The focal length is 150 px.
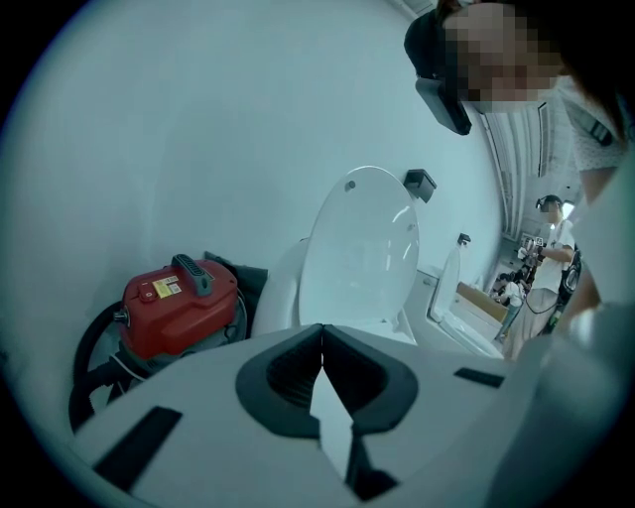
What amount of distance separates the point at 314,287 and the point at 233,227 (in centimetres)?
42.2

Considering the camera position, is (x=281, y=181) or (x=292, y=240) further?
(x=292, y=240)

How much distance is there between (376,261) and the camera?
36.4cm

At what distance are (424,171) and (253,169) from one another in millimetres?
796

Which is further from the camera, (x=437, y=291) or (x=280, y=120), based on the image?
(x=437, y=291)

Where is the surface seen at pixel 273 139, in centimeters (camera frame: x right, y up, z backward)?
(-16.3, 41.3, -45.3)

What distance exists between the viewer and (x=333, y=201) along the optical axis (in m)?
0.266

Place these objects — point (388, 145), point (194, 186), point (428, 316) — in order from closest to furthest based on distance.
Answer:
point (194, 186), point (388, 145), point (428, 316)

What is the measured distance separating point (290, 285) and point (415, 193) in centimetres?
85.0

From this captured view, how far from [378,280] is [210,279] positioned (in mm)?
424

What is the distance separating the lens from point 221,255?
524 millimetres

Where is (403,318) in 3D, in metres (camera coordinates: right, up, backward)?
(0.267, -0.207, -0.413)

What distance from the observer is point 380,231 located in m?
0.353

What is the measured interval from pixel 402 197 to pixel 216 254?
25.95 inches

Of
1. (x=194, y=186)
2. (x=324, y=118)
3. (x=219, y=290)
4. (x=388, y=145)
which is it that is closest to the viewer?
(x=219, y=290)

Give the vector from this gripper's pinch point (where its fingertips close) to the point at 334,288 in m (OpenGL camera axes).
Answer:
(0.026, -0.019, -0.198)

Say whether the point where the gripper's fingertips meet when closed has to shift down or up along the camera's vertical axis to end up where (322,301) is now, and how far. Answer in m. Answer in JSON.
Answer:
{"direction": "down", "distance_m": 0.043}

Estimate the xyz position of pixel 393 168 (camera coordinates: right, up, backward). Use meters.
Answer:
(0.383, 0.438, -0.660)

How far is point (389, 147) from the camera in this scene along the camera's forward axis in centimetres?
61.1

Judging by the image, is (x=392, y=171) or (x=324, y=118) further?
(x=392, y=171)

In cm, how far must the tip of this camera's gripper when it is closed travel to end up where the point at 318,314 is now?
19.8

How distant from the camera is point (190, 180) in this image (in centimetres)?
40.1

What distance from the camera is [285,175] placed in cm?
51.6

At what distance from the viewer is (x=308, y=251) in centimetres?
25.2

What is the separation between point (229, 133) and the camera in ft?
1.282

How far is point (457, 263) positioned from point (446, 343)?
1.682 feet

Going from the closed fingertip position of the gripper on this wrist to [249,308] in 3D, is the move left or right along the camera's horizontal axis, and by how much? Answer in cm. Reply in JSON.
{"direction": "left", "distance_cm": 24.2}
